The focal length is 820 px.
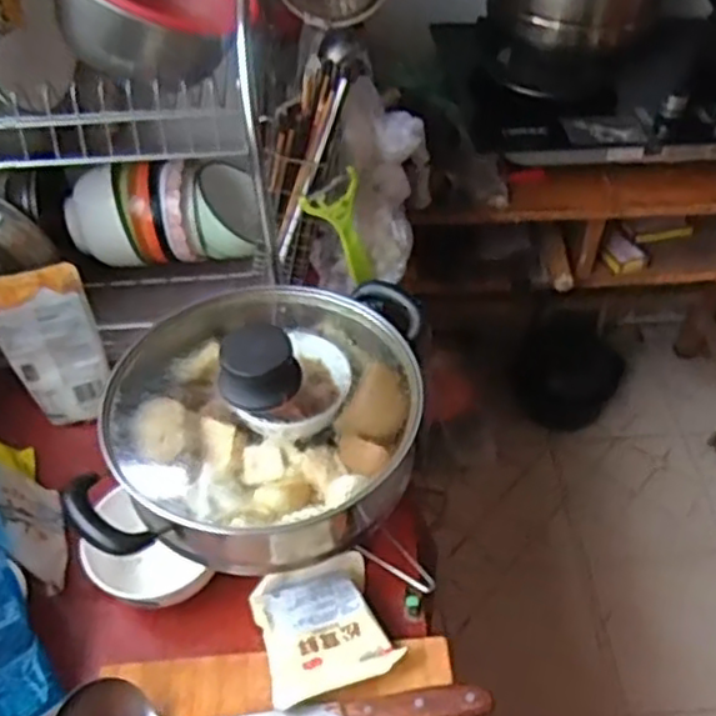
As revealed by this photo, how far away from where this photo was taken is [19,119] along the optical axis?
2.449ft

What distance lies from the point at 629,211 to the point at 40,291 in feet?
2.789

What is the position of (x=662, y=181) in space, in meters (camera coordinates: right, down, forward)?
(0.476, -0.275, 1.252)

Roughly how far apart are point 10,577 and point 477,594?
3.239 feet

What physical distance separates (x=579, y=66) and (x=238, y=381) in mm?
883

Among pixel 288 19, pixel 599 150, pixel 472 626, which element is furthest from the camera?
pixel 472 626

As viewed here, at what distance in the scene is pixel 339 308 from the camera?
798 mm

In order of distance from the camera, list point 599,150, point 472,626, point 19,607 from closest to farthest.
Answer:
1. point 19,607
2. point 599,150
3. point 472,626

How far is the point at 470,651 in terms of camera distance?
1430 mm

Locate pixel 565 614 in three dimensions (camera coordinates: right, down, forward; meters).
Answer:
(0.386, 0.475, 1.506)

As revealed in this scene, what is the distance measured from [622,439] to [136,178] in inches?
48.36

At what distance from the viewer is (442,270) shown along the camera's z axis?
1.414m

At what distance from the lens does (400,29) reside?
143.2 cm

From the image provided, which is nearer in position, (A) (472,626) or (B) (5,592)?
(B) (5,592)

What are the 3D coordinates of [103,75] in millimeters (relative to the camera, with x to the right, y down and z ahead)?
(-237, -264, 768)

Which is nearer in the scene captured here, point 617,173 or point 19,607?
point 19,607

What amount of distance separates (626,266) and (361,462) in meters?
0.826

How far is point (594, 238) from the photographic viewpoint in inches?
49.52

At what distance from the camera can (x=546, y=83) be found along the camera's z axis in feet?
4.162

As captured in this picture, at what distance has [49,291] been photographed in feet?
2.731

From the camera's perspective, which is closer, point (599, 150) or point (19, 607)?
point (19, 607)

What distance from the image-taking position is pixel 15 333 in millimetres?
858

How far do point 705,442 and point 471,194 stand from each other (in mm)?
940
